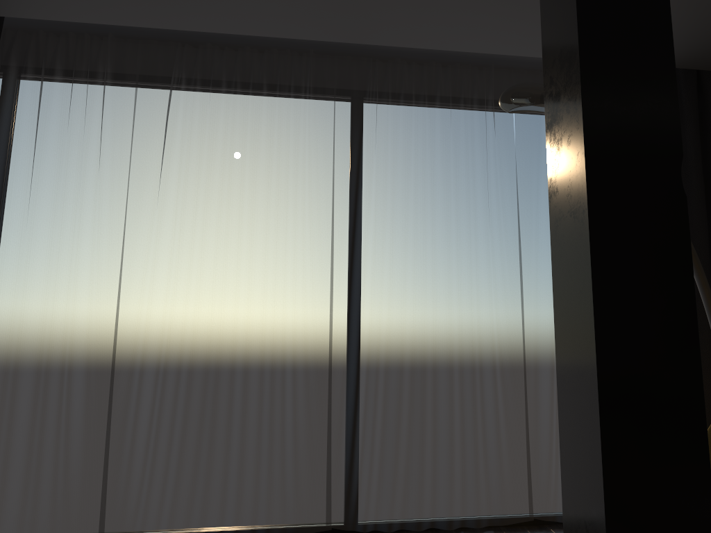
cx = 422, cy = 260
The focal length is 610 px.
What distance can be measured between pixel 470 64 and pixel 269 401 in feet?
7.52

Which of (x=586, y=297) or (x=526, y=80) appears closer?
(x=586, y=297)

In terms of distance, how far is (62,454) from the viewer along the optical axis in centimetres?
300

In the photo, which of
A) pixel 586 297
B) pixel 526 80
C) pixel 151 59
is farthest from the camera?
pixel 526 80

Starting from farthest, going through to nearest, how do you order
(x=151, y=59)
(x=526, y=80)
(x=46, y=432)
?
(x=526, y=80) → (x=151, y=59) → (x=46, y=432)

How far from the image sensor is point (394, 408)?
3303mm

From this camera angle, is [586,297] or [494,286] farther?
[494,286]

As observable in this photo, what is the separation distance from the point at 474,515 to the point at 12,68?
3460 mm

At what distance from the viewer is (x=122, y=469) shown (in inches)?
120

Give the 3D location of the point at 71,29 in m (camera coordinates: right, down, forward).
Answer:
(-1.92, -1.26, 3.34)

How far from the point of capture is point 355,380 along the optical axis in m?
3.27

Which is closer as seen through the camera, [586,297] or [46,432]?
[586,297]

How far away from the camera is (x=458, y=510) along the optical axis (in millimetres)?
3285

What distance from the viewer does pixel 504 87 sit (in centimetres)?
377

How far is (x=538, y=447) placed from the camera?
3423mm

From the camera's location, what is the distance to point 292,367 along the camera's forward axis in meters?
3.23

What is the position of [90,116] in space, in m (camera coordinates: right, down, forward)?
(-1.78, -0.78, 3.28)

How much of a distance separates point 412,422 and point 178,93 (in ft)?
7.31

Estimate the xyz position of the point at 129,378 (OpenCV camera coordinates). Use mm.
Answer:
(-1513, 610, 3150)

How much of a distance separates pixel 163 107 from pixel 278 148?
26.8 inches

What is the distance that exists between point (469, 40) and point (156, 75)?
1761 millimetres

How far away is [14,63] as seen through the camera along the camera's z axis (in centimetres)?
331

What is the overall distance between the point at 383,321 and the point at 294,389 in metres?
0.60
